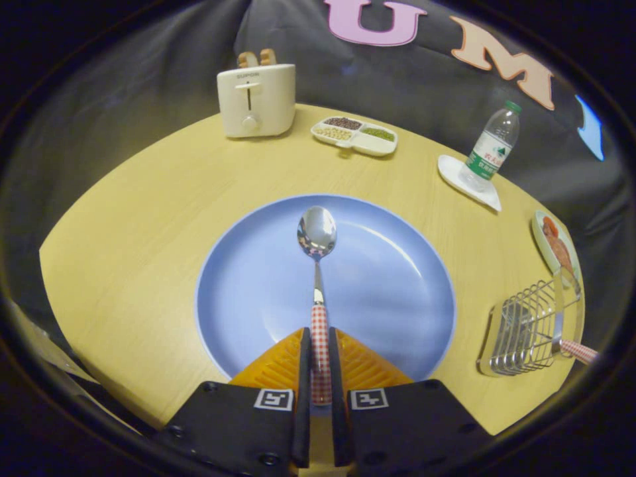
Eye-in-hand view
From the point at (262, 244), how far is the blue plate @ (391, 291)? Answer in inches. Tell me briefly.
Just about 5 inches.
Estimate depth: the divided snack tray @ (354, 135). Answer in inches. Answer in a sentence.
The divided snack tray @ (354, 135) sits about 15 inches away.
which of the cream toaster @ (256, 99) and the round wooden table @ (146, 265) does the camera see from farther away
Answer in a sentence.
The cream toaster is more distant.
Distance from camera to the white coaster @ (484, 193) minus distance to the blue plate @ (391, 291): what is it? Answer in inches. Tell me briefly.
Looks like 6 inches.
